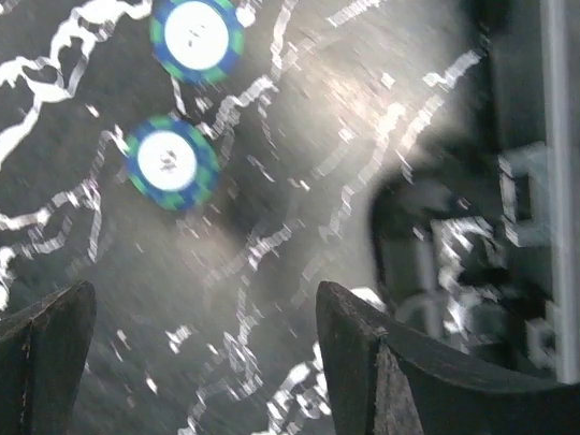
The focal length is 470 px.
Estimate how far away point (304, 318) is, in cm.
24.4
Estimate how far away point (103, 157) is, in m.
0.23
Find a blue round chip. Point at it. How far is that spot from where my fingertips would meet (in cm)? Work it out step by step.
Where the fingertips would meet: pixel (202, 292), depth ≈ 14.9 cm
Blue round chip: pixel (197, 28), depth ≈ 20.3 cm
Ahead = object depth − fingertip depth = 20.3 − 14.9 = 5.4 cm
Right of the fingertips ≈ -0.5 cm
Down from the fingertips ≈ -10.9 cm
Straight-line distance = √(ahead² + right² + down²) = √(5.4² + (-0.5)² + (-10.9)²) = 12.2 cm
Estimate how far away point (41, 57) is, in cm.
21.4
